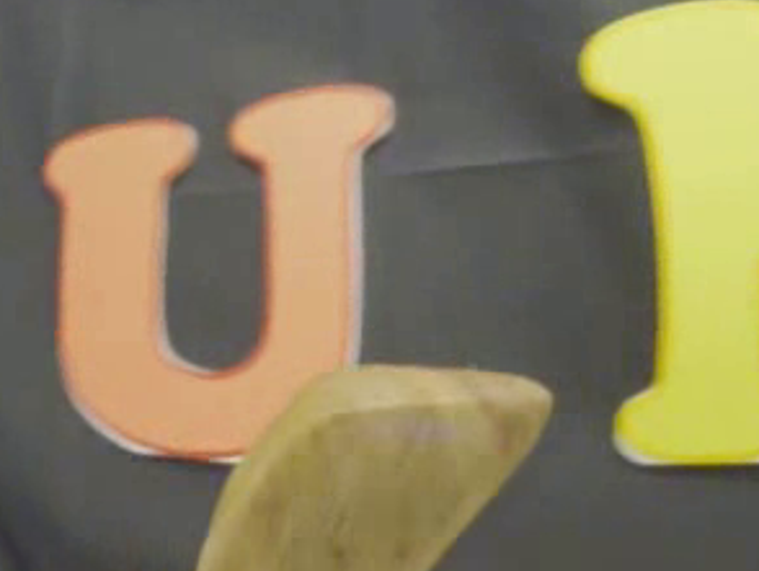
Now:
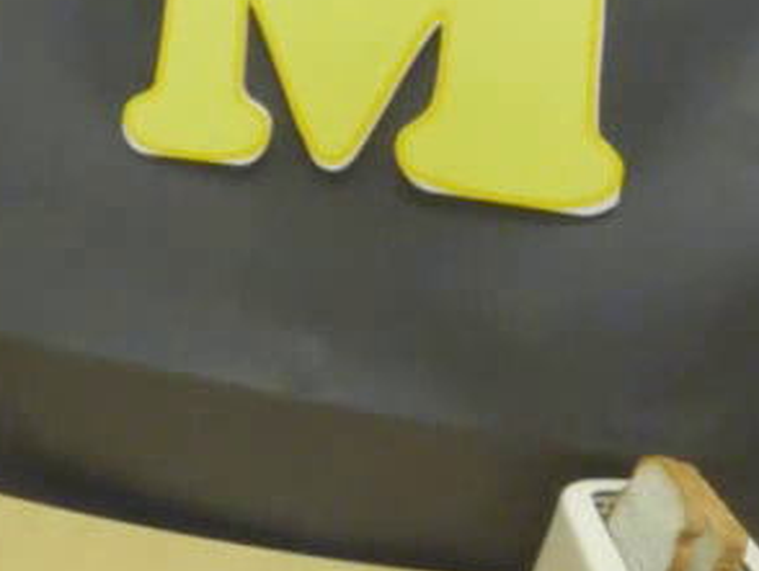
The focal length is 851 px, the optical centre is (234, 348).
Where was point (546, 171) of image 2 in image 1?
out of view
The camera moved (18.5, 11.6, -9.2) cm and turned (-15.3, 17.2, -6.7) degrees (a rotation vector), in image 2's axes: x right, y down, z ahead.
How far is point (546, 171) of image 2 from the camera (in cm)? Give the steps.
In image 1: out of view, so can't triangulate
Estimated depth ≈ 50.0 cm
